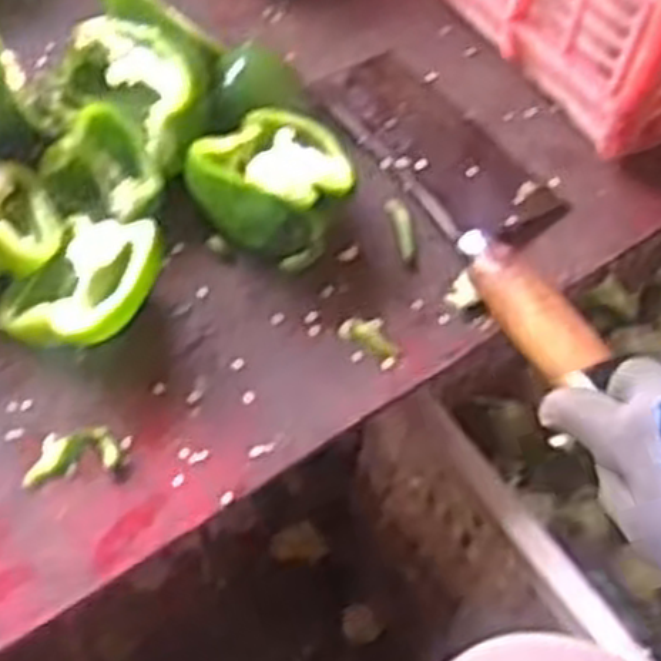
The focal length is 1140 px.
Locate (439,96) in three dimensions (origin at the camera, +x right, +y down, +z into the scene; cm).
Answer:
(6.7, -14.7, 72.3)

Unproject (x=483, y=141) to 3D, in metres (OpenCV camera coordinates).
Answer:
(0.091, -0.114, 0.702)

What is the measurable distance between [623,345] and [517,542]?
0.790 ft

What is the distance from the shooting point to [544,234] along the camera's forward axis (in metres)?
0.67

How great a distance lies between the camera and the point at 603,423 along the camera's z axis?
0.49 meters

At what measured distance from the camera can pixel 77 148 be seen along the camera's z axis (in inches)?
24.04

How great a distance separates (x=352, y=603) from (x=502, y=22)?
44.3cm

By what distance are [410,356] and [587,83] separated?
0.652 feet

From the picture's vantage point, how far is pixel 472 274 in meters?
0.64

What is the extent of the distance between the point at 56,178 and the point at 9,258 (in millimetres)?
73

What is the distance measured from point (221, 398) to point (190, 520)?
0.220ft

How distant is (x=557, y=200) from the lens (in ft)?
2.26

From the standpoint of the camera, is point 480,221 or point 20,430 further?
point 480,221

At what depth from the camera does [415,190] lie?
26.33 inches

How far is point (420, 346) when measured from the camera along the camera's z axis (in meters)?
0.62

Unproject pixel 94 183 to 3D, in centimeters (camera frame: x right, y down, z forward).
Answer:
(-13.0, -8.1, 61.7)

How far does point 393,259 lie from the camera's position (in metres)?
0.65

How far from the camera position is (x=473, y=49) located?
2.459 feet

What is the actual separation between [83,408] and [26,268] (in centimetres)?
7.9
